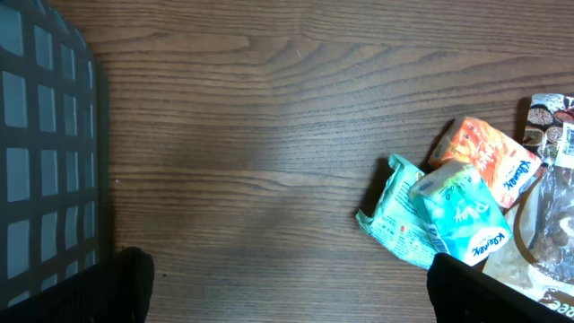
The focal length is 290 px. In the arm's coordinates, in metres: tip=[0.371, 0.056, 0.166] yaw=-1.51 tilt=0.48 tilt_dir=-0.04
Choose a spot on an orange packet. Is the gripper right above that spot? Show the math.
Orange packet: at (473, 144)
Where the gripper would land: (277, 202)
Offset right in the picture ≈ 0.168 m
Offset up in the picture ≈ 0.054 m
Picture right, in the arm's axes = (cos(yaw), sin(yaw)) = (cos(-1.51), sin(-1.51)) = (0.061, -0.998)
Picture up, in the arm's axes = (-sin(yaw), cos(yaw)) = (0.998, 0.061)
Move = offset right × picture right + offset up × picture up = 0.168 × (0.061, -0.998) + 0.054 × (0.998, 0.061) = (0.064, -0.164) m
Target = tip + move = (0.371, 0.056) + (0.064, -0.164) = (0.435, -0.108) m
Distance to move = √(0.064² + (-0.164)²) = 0.176 m
Lined up (within 0.02 m)? 0.176 ≥ 0.02, so no
